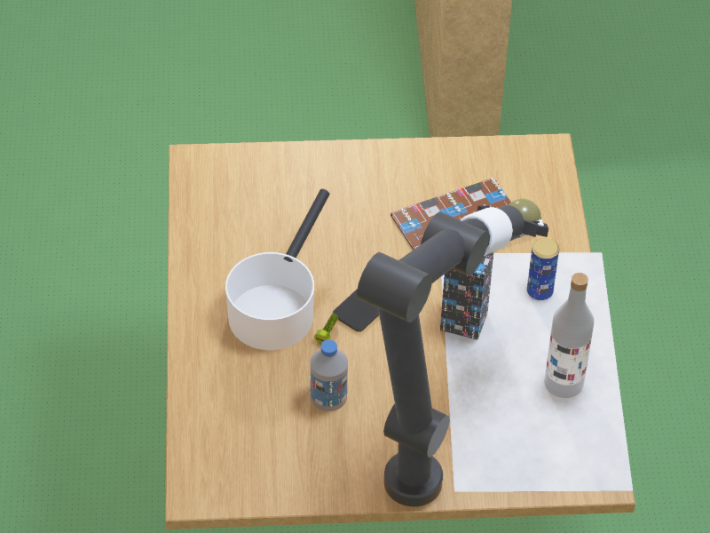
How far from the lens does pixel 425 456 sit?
3527mm

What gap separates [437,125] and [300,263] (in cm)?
138.2

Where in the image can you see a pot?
(273, 292)

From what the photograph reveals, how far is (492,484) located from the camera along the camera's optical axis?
11.926 feet

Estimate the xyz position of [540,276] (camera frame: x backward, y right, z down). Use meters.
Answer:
(-3.868, 0.359, 0.020)

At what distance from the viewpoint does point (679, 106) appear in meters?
5.500

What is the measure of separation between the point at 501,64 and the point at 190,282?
137.6 centimetres

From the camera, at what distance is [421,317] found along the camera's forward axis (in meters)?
3.893

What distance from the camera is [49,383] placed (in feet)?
15.859

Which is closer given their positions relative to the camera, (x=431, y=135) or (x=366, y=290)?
(x=366, y=290)

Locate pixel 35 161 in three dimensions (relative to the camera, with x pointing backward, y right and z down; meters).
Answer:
(-5.324, -0.852, -0.281)

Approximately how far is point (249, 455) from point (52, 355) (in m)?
1.343

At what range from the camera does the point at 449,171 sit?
13.627ft

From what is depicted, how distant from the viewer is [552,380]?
3.746 meters

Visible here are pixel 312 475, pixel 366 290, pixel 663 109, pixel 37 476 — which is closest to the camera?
pixel 366 290

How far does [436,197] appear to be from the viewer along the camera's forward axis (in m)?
4.089

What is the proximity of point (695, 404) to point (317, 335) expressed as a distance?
4.439ft

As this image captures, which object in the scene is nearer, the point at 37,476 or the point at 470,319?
the point at 470,319
